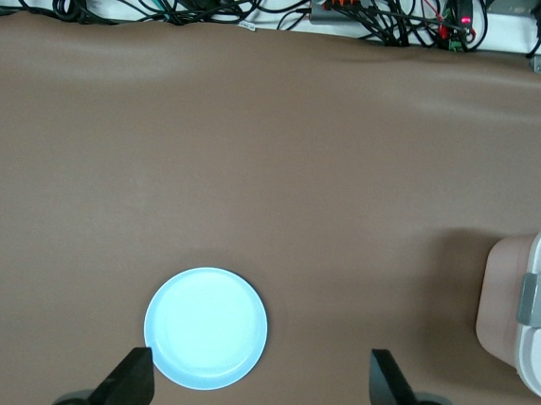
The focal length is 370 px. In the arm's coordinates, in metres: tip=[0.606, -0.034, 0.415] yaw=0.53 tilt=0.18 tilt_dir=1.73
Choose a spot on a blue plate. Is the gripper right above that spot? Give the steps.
Blue plate: pixel (207, 327)
Where the gripper would land: (261, 291)
Gap right in the picture ~ -0.086 m
Gap up in the picture ~ -0.055 m
Picture right, in the arm's axes = (cos(yaw), sin(yaw)) = (cos(0.53), sin(0.53)) = (0.863, 0.506)
Picture up, in the arm's axes = (-sin(yaw), cos(yaw)) = (-0.506, 0.863)
Move = gap right * picture right + gap up * picture up = -0.086 * (0.863, 0.506) + (-0.055) * (-0.506, 0.863) = (-0.046, -0.091) m
Target = tip + move = (0.606, -0.034) + (-0.046, -0.091) = (0.560, -0.125) m
Length of the move = sqrt((-0.046)**2 + (-0.091)**2) = 0.102 m
Lined up (within 0.02 m)? 0.102 >= 0.02, so no
